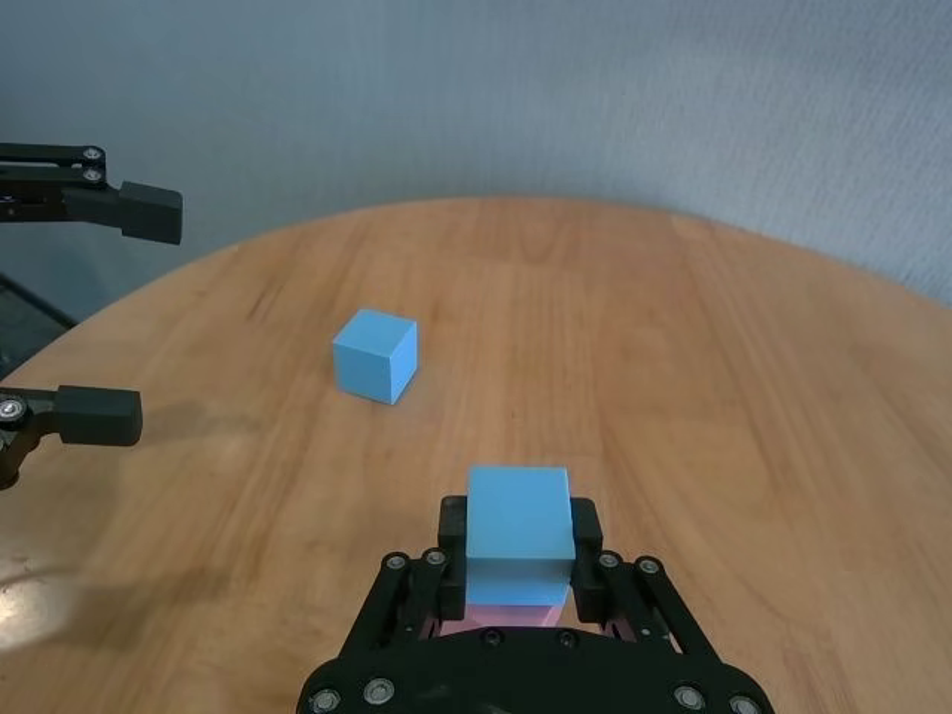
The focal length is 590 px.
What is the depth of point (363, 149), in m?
0.63
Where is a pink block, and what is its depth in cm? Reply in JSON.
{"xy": [530, 616], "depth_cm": 16.5}
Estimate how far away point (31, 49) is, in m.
0.88
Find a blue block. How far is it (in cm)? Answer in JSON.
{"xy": [375, 348], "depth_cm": 26.8}
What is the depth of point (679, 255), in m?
0.42
